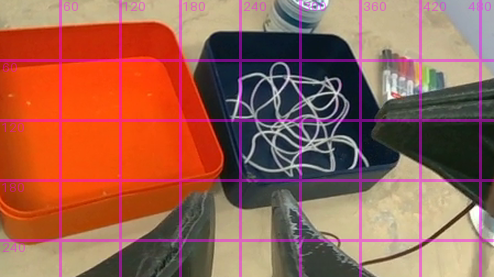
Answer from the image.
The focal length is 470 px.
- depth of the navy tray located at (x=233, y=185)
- 450 millimeters.
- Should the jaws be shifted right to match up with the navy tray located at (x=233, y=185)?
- No.
